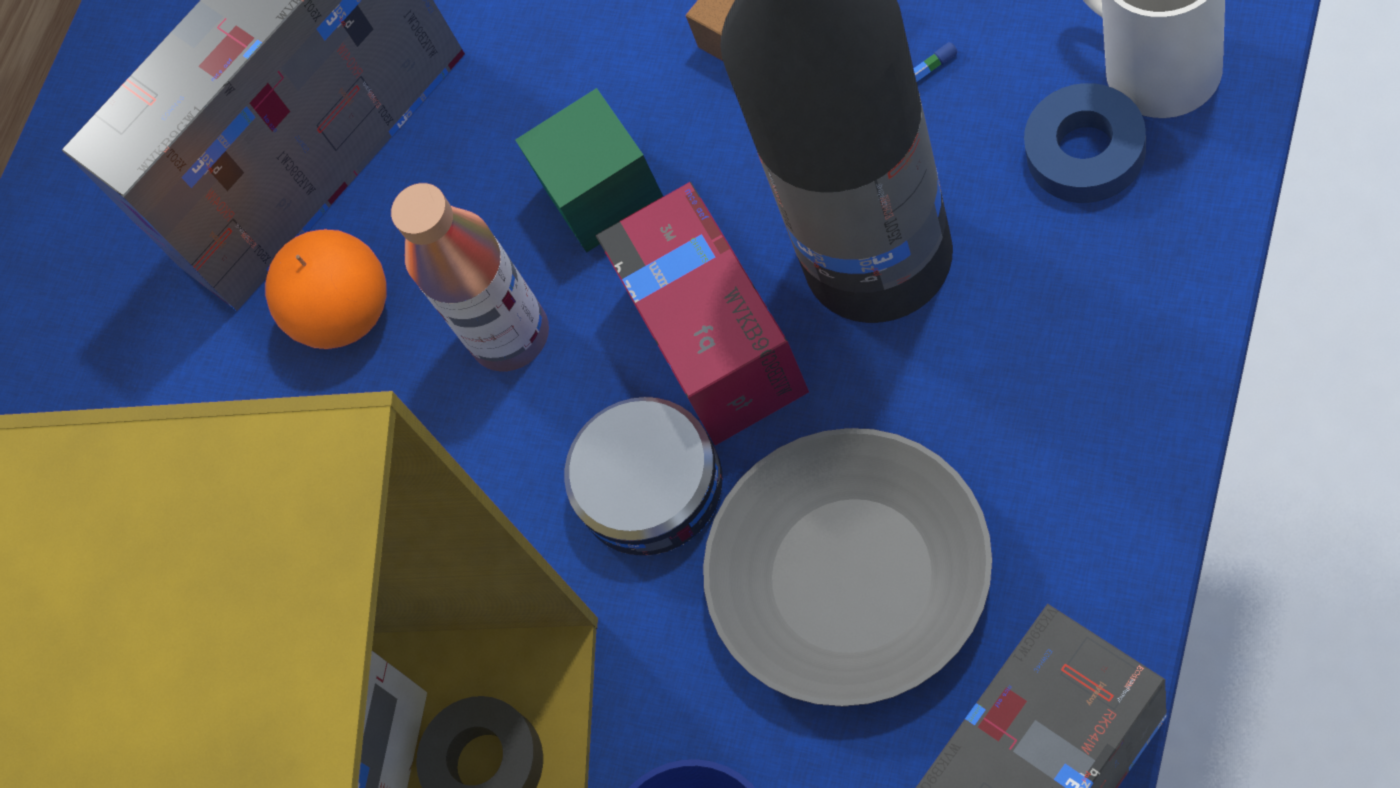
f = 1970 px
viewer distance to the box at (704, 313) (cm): 108.0
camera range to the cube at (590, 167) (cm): 115.0
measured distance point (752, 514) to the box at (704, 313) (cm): 11.4
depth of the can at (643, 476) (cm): 108.9
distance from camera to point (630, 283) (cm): 109.8
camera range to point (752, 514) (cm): 108.7
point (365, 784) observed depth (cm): 102.4
